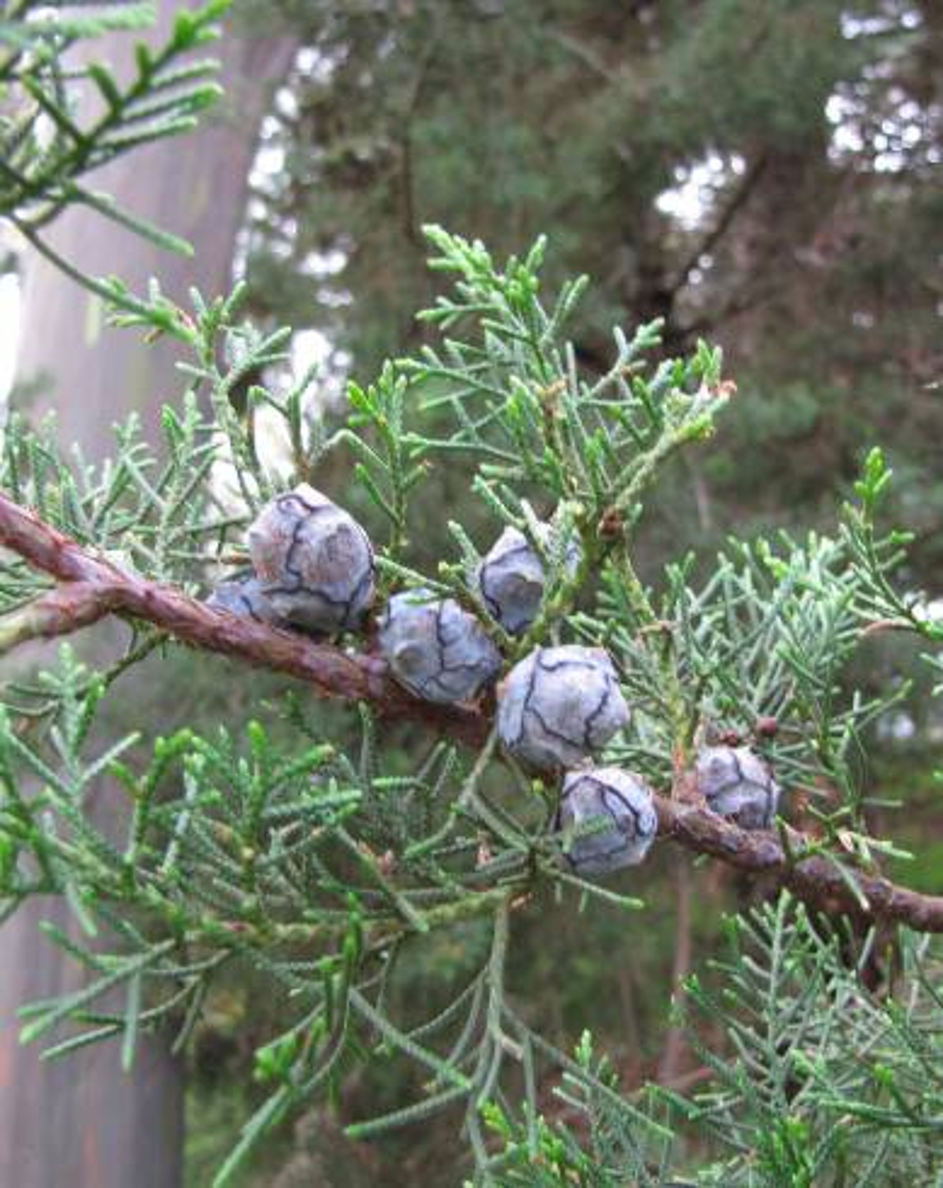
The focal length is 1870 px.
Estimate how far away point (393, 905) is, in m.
0.181
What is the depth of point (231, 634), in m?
0.180
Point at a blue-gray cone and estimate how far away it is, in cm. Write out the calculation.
Position in the image: (313, 561)
Endpoints: (279, 495), (347, 629)
Span in the image = √((347 - 279)² + (629 - 495)²) = 150 px
Real span ≈ 1.4 cm
Distance = focal length × real span / span in the image = 1870 × 1.4 / 150 = 17.5 cm
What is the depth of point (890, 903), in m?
0.206
